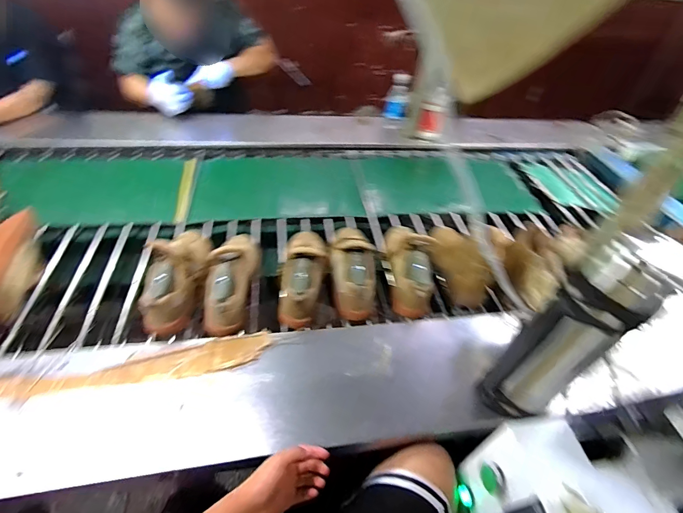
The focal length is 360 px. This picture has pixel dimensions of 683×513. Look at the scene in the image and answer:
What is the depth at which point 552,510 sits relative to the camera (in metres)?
0.46

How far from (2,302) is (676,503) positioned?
1.24 metres

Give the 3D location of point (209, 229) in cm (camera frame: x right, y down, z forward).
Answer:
(-38.3, -7.7, 103.4)

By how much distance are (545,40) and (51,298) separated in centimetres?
110.7

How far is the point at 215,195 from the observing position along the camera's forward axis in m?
1.23

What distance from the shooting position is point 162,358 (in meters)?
0.71

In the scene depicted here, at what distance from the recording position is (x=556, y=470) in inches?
19.14

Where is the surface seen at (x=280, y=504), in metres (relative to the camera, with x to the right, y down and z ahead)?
(-0.089, 0.361, 0.520)

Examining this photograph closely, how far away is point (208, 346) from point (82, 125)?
4.483 ft

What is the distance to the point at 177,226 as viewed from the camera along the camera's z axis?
1.02 metres

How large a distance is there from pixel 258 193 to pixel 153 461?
943mm

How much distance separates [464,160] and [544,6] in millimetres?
1170

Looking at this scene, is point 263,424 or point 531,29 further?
point 263,424

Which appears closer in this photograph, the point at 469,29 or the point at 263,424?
the point at 469,29

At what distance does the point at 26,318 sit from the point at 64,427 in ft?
1.11

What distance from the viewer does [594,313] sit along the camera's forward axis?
487 mm

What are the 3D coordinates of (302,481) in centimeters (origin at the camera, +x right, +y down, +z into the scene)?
(-6.1, 35.2, 56.0)

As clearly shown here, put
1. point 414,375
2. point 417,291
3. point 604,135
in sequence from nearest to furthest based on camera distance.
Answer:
1. point 414,375
2. point 417,291
3. point 604,135

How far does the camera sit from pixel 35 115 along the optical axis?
4.432 ft

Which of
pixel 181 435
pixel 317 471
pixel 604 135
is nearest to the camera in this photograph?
pixel 317 471

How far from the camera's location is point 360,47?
2368mm

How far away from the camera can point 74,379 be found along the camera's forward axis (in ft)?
2.19

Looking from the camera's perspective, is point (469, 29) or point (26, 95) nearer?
point (469, 29)
